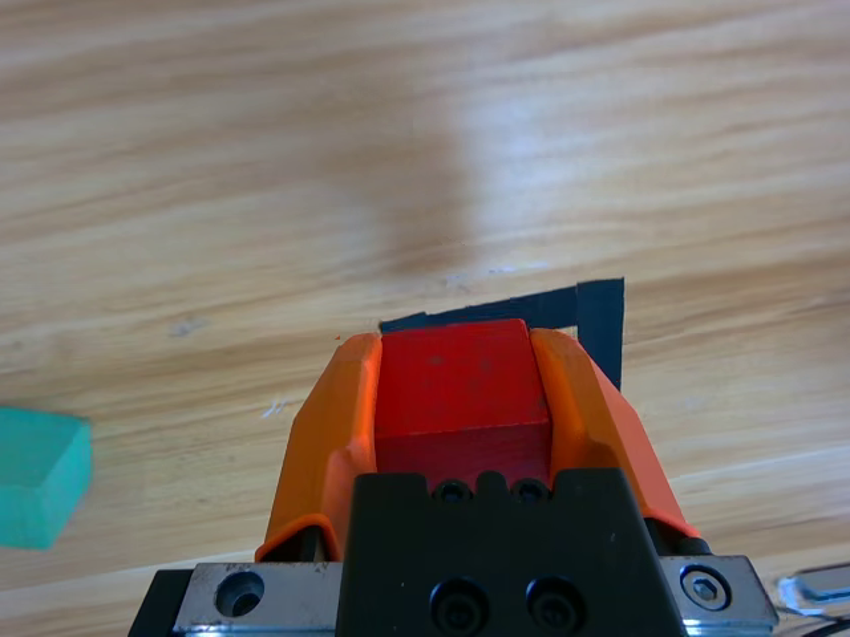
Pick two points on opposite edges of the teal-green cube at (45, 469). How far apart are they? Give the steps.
True size ≈ 5.7 cm
Opposite edges: (45, 413), (45, 548)
Size in pixels = 548 - 413 = 135 px
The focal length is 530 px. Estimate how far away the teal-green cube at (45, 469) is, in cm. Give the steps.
Distance = focal length · true size / size in pixels = 530 · 5.7 / 135 = 22.4 cm
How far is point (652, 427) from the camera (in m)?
0.26
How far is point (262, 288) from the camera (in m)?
0.21
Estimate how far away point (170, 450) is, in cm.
24.9
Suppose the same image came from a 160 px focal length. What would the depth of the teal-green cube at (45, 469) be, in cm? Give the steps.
Distance = focal length · true size / size in pixels = 160 · 5.7 / 135 = 6.8 cm
